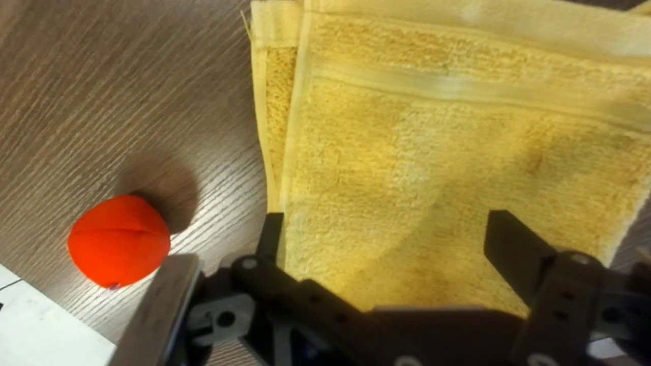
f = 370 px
Q1. How far does pixel (150,191) lie from the point of view of this shot, in mm? Return JSON.
A1. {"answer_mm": 228}

Q2. Please report how much more distance separates the camera from pixel (343,105) than from pixel (628,294). Give it in mm. Return JSON.
A2. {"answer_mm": 74}

Q3. Of the red plushie at (119,241) and pixel (543,252), which is a longer way from the camera? Return JSON.
A3. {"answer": "red plushie at (119,241)"}

Q4. What's the distance to pixel (240,123) from the camera position, in mm? Return JSON.
A4. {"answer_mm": 193}

Q5. Which of these two is further from the camera: pixel (304,41), pixel (409,236)? Return JSON.
A5. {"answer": "pixel (409,236)"}

Q6. How distant is the red plushie at (119,241) from pixel (628,294), in mm? Return JSON.
A6. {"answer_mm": 223}

Q7. How far from pixel (343,105) is pixel (304,41), in mm? Return JSON.
A7. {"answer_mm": 33}

